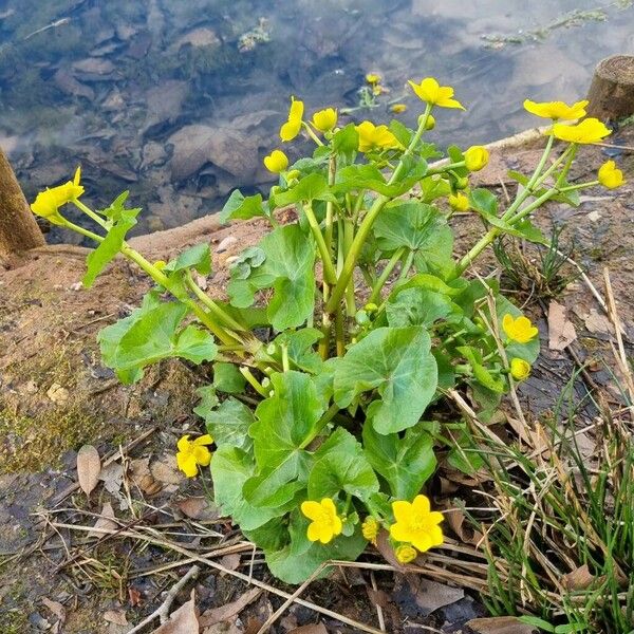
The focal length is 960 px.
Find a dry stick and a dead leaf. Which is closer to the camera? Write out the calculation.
Dry stick: pixel (234, 574), depth ≈ 70.0 cm
Dead leaf: pixel (500, 626), depth ≈ 63.0 cm
Compare the depths: 63.0 < 70.0
Answer: dead leaf
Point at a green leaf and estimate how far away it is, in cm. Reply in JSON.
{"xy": [283, 439], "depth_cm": 65.6}
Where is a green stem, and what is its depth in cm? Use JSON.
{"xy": [371, 220], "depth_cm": 72.0}
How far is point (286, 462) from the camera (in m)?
0.65
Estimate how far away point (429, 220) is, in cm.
74.6
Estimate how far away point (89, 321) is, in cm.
91.8
